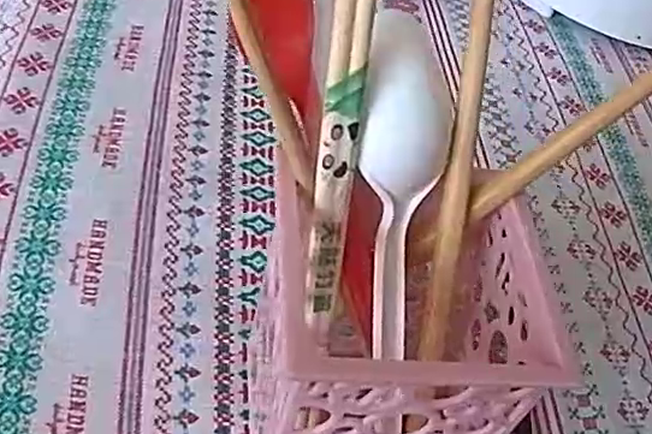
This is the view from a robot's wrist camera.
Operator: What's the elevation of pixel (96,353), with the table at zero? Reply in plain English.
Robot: It's 0.0 in up.
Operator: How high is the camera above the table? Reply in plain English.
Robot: It's 9.3 in up.
